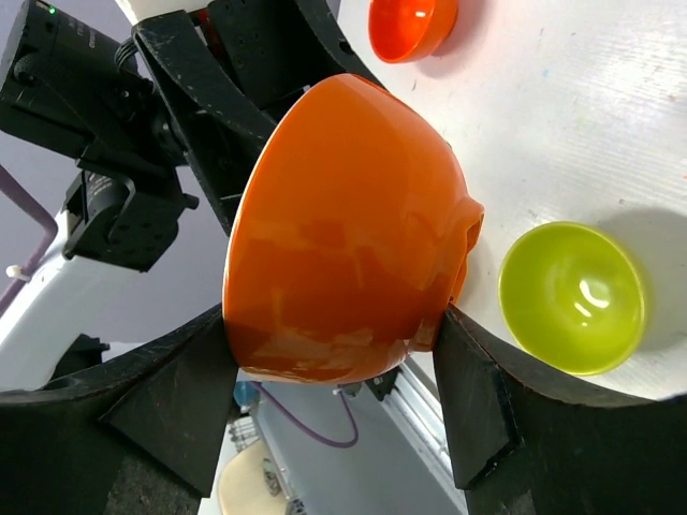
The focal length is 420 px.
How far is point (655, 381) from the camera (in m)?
0.306
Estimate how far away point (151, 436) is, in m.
0.079
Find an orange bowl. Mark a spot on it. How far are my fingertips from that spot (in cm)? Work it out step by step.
Where the fingertips would meet: at (336, 307), depth ~ 14.9 cm
Orange bowl: at (345, 225), depth ~ 11.1 cm
Forward = object depth - fingertip depth = 11.1 - 14.9 = -3.8 cm
Right of the fingertips ~ 0.4 cm
Down from the fingertips ~ -2.6 cm
Total distance = sqrt(forward**2 + right**2 + down**2) = sqrt((-3.8)**2 + 0.4**2 + (-2.6)**2) = 4.6 cm
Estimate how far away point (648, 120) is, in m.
0.297
